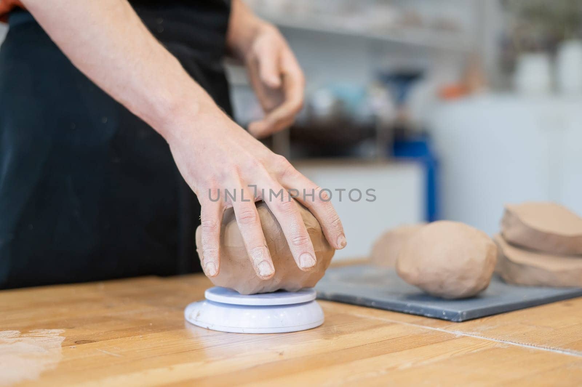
Next: overall length of the lump of clay at [278, 249]. In centimeters, please.
Answer: I'd guess 13.5 centimetres.
what is distance of the lump of clay at [278, 249] to the camera
In centimeters, please.
Answer: The depth is 87.0 centimetres.
